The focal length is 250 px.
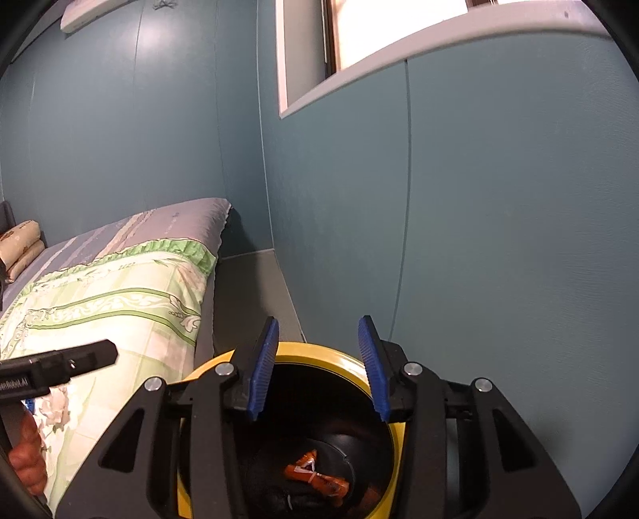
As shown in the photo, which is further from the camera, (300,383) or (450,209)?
(300,383)

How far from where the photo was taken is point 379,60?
0.178 m

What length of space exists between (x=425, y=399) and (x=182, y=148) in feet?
5.537

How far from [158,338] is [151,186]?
55.50 inches

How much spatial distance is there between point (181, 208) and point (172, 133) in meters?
0.525

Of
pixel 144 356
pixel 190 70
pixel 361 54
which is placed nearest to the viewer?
pixel 144 356

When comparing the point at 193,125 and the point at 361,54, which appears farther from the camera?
the point at 193,125

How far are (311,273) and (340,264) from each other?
25.9 cm

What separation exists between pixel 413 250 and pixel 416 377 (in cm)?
15.6

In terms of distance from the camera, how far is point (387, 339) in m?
0.289

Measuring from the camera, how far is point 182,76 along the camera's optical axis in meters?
1.045

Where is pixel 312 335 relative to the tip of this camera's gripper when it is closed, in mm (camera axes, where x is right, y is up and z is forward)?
(-28, -234, 722)

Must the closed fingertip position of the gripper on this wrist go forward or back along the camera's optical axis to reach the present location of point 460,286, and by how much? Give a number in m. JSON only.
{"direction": "forward", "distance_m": 0.029}

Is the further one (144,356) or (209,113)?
(209,113)

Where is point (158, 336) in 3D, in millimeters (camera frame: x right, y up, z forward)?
(-290, -139, 357)

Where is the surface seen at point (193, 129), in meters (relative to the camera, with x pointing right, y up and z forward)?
(-0.796, 0.815, 1.241)

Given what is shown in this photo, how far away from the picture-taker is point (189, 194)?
1.421 meters

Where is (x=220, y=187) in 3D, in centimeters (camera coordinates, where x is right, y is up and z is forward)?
(-64.6, 47.1, 146.8)

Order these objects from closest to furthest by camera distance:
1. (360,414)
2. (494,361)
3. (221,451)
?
(221,451) → (494,361) → (360,414)

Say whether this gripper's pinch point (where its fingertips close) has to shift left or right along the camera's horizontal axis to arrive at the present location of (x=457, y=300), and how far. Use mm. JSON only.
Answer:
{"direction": "right", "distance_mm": 103}

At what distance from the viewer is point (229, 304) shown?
1.243 metres

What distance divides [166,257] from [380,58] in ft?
2.203

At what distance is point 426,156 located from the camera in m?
0.166

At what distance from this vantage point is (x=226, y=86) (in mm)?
1177

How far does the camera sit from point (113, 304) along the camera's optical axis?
38.7 centimetres

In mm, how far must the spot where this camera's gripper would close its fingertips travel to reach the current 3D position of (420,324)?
132

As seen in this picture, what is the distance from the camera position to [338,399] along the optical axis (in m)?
0.281
